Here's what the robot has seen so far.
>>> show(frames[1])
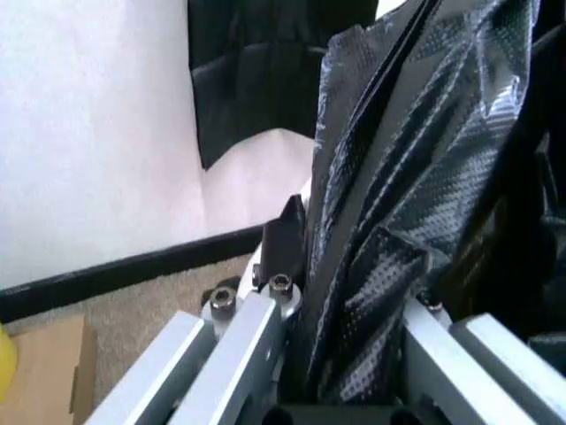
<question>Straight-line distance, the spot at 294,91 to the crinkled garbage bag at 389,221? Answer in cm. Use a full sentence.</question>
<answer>The distance of the spot at 294,91 from the crinkled garbage bag at 389,221 is about 43.7 centimetres.</answer>
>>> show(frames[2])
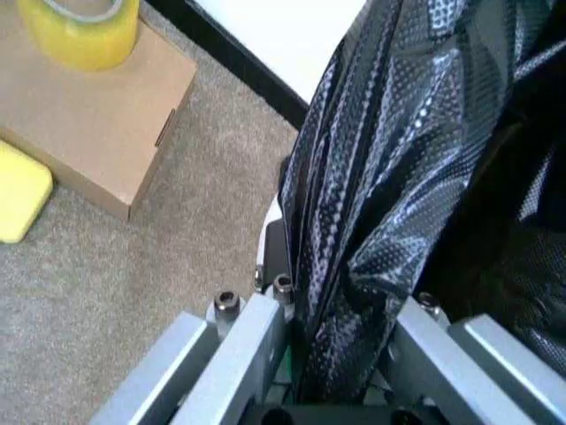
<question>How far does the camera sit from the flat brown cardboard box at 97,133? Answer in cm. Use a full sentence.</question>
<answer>The estimated depth of the flat brown cardboard box at 97,133 from the camera is 32.0 centimetres.</answer>
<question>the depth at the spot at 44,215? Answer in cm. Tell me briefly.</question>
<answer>The spot at 44,215 sits 32.5 centimetres from the camera.</answer>
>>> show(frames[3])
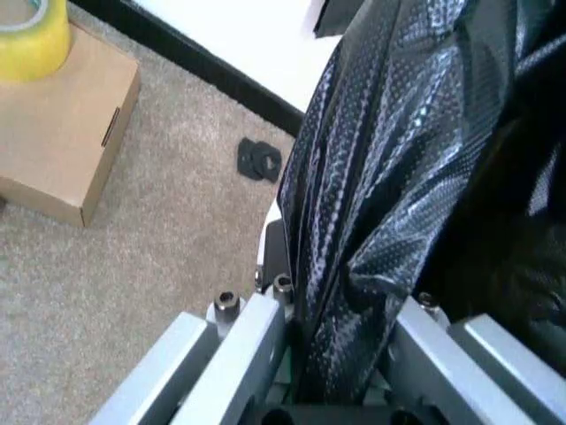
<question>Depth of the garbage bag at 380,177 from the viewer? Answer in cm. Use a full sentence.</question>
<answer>Relative to the camera, the garbage bag at 380,177 sits at a depth of 7.3 centimetres.</answer>
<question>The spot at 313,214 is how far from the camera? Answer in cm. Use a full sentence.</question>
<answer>From the lens, the spot at 313,214 is about 8.4 centimetres away.</answer>
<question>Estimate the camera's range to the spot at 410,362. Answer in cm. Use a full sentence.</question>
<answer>The distance between the lens and the spot at 410,362 is 7.4 centimetres.</answer>
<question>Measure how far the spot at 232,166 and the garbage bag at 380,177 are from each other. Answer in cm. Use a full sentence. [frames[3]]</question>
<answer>The actual distance between the spot at 232,166 and the garbage bag at 380,177 is close to 45.0 centimetres.</answer>
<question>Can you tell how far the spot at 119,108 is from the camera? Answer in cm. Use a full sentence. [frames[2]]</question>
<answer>In camera coordinates, the spot at 119,108 has a depth of 33.9 centimetres.</answer>
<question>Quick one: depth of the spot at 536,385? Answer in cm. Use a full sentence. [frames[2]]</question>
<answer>Along the camera's viewing axis, the spot at 536,385 is 6.4 centimetres out.</answer>
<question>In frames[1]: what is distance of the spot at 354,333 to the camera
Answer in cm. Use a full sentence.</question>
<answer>The distance from the camera to the spot at 354,333 is 7.8 centimetres.</answer>
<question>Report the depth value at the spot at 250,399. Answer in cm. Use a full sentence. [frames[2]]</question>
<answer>The camera sees the spot at 250,399 at a depth of 6.9 centimetres.</answer>
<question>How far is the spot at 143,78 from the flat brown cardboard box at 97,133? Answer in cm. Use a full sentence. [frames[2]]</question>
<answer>The straight-line distance between the spot at 143,78 and the flat brown cardboard box at 97,133 is 8.1 centimetres.</answer>
